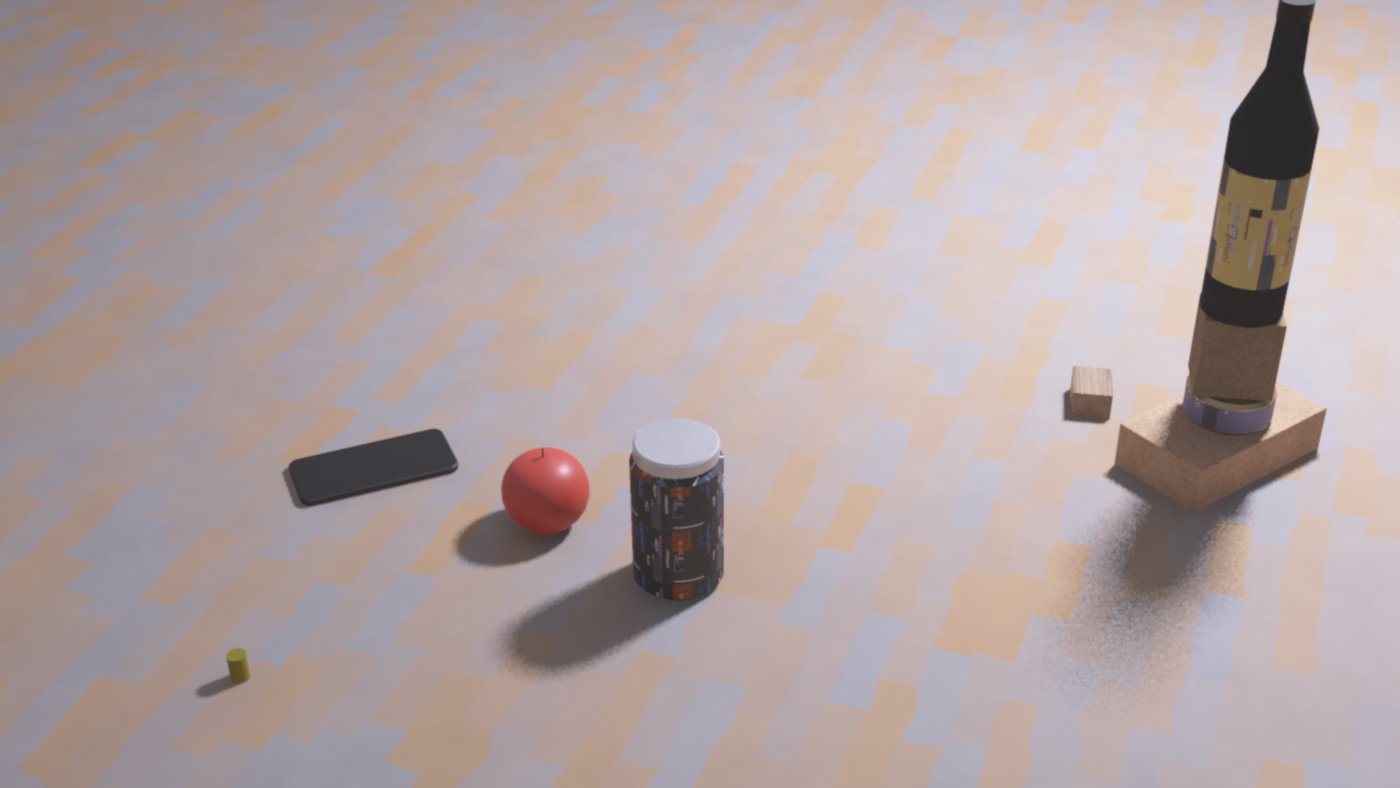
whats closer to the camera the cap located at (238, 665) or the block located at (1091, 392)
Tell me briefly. The cap is closer to the camera.
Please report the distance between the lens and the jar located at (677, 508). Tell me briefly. It's roughly 4.9 ft from the lens.
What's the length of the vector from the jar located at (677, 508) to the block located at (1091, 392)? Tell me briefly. Straight line: 1.7 ft.
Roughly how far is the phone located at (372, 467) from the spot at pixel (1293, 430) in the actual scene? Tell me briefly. ~2.9 ft
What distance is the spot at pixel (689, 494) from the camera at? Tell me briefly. Roughly 4.9 ft.
